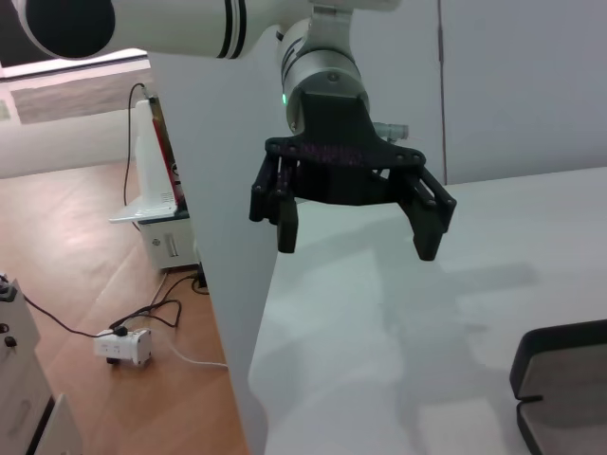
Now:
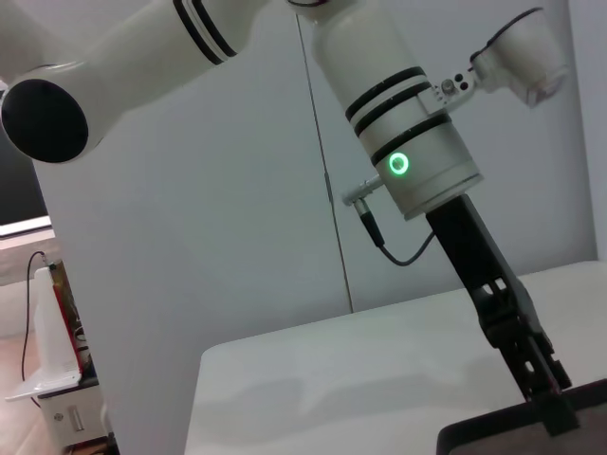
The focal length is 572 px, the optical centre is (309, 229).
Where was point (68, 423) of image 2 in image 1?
[165, 248]
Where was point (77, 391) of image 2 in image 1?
[173, 220]
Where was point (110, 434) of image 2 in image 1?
[200, 263]
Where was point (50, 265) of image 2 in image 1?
[150, 99]
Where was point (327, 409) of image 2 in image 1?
[408, 282]
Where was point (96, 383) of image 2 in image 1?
[188, 216]
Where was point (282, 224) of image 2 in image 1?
[382, 83]
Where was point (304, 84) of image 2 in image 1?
out of view
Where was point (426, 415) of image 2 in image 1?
[512, 304]
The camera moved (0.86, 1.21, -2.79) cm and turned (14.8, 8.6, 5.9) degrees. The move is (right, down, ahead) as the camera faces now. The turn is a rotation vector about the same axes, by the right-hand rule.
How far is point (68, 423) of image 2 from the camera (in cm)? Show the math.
Same point in image 1: (165, 248)
Lens distortion: small
Without the rotation = (165, 248) rotated by (-14.8, -8.6, -5.9) degrees = (71, 427)
Shift in y = 427 - 423 = 4 px, too small to triangulate
Estimated depth ≈ 210.2 cm
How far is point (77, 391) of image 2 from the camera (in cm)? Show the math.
Same point in image 1: (173, 220)
Lens distortion: small
Without the rotation = (173, 220) rotated by (-14.8, -8.6, -5.9) degrees = (79, 394)
Shift in y = 394 - 391 = 3 px, too small to triangulate
Estimated depth ≈ 208.0 cm
